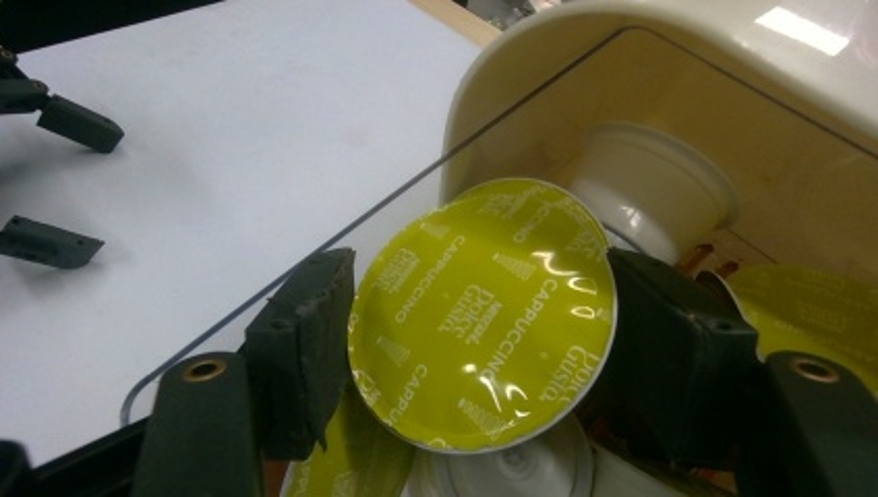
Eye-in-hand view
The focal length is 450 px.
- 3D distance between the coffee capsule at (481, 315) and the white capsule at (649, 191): 0.072 m
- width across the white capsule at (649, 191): 0.030 m
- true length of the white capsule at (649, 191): 0.044 m
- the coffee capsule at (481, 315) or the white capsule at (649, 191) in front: the coffee capsule
